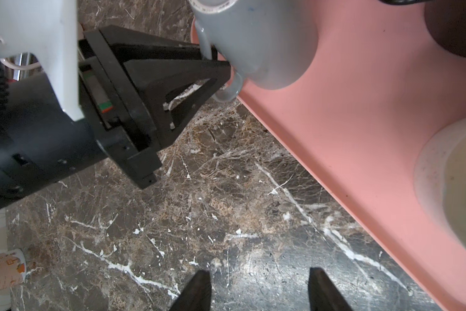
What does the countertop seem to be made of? Dark veined marble or similar stone
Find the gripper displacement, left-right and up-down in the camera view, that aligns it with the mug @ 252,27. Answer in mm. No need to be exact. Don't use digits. three millimetres left and ninety-seven millimetres up
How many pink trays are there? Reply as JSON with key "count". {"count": 1}
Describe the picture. A black robotic gripper reaches to the handle of a grey mug on a pink tray, which also holds other partly visible vessels, on a dark veined surface.
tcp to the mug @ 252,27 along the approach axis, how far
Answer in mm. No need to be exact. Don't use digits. ninety-seven millimetres
